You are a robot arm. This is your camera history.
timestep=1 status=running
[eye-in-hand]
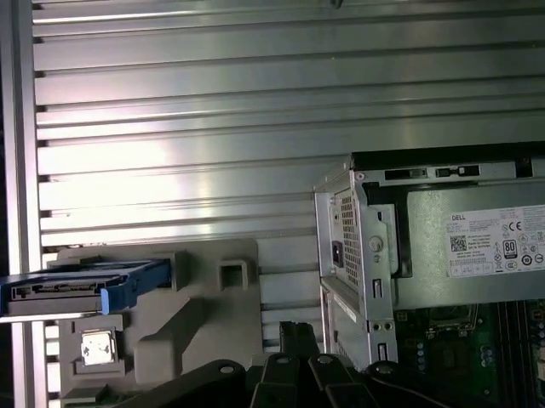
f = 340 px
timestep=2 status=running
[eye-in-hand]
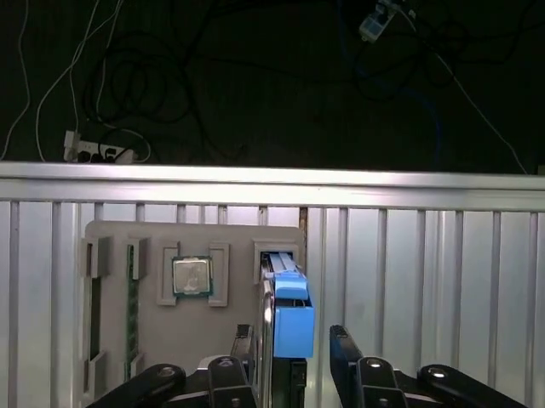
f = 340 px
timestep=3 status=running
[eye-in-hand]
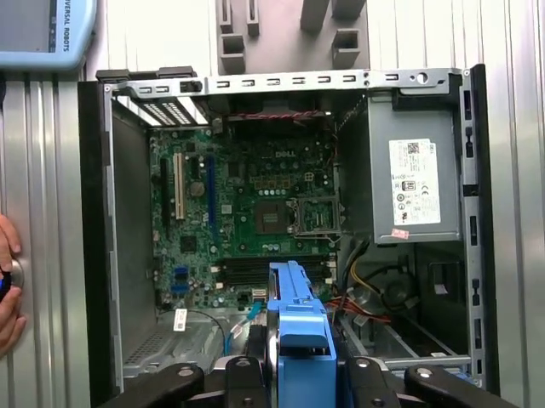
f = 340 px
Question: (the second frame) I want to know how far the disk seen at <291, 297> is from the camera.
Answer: 17.0 cm.

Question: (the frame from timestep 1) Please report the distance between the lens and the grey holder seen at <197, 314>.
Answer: 34.0 cm.

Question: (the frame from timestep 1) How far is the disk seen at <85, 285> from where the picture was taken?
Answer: 21.6 cm.

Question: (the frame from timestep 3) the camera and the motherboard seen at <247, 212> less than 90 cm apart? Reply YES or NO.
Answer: YES.

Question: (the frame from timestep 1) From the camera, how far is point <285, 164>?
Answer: 37.8 cm.

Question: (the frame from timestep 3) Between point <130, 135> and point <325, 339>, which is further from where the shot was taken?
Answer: Point <130, 135>.

